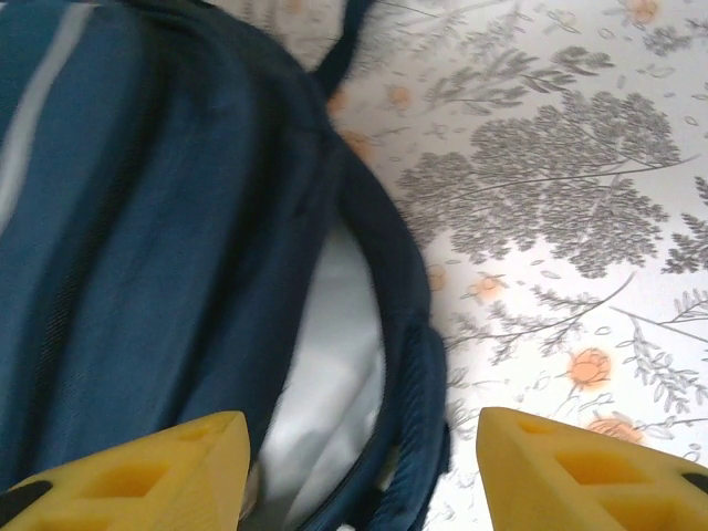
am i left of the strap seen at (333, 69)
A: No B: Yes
A
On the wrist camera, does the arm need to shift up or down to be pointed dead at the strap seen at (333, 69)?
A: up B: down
A
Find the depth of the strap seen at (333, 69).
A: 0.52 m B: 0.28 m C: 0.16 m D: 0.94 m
B
